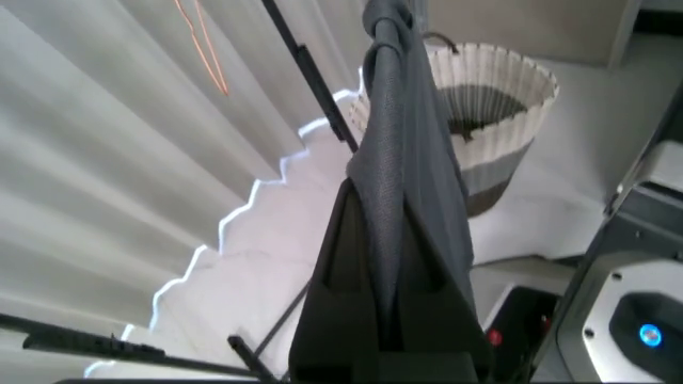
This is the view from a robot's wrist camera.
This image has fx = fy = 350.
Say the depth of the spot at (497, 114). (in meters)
The distance between the lens and the spot at (497, 114) is 1.093 meters.
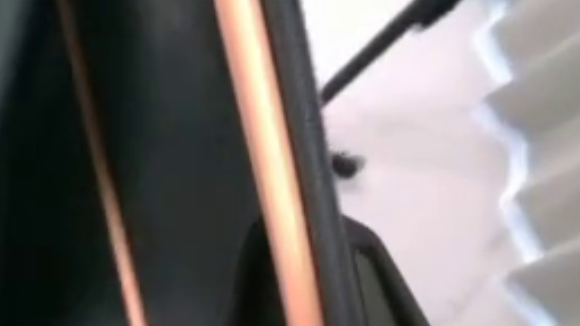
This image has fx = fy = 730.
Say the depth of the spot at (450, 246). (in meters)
The distance between the lens and the spot at (450, 246) is 1.502 meters.
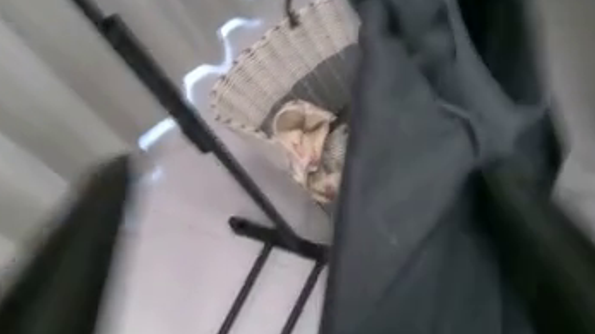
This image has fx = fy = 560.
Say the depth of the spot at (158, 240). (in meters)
The distance between the lens and the spot at (158, 240) is 1.456 meters.
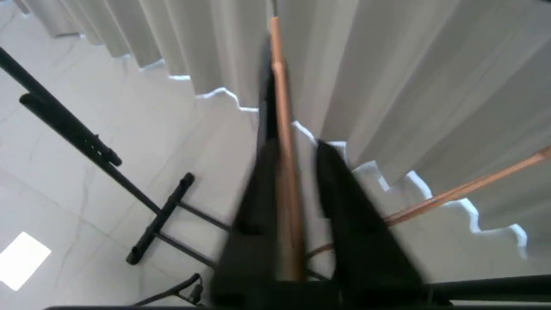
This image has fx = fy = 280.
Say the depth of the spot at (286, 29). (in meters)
The distance between the lens and the spot at (286, 29) is 0.877 meters.
